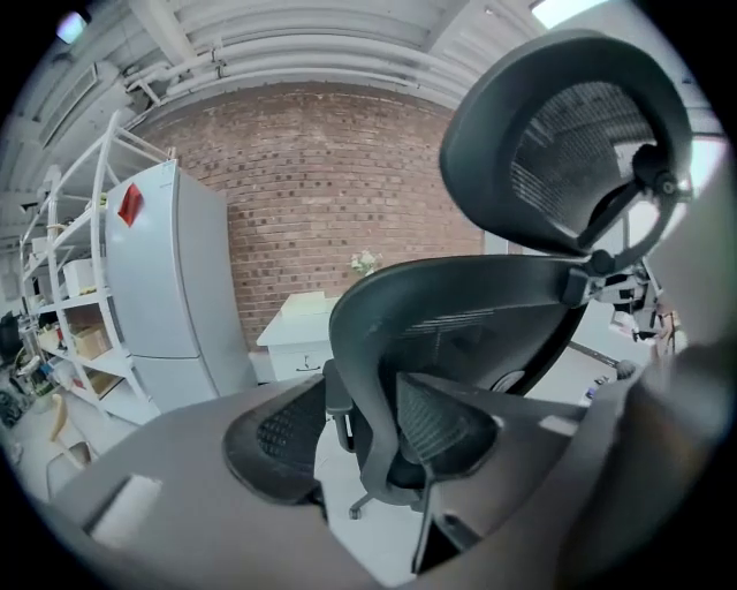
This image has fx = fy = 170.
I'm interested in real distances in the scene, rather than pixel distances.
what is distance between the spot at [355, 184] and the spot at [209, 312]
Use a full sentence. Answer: The segment joining the spot at [355, 184] and the spot at [209, 312] has a length of 121.1cm.
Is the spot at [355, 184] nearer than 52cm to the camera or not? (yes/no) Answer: No.
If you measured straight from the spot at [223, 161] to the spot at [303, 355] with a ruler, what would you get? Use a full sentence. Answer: Measured in 3D, the distance from the spot at [223, 161] to the spot at [303, 355] is 142.3cm.
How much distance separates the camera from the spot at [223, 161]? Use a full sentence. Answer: The estimated depth of the spot at [223, 161] from the camera is 85.9cm.
